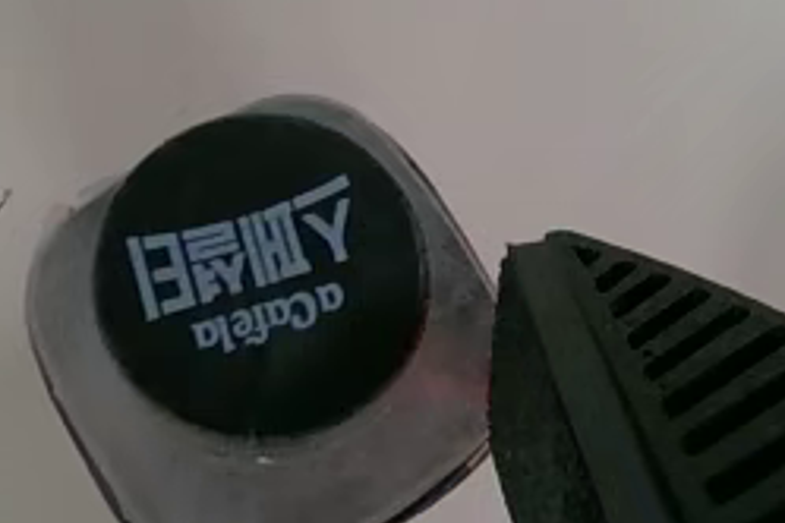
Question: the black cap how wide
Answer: 3.9 centimeters

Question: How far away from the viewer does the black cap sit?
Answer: 14.5 centimeters

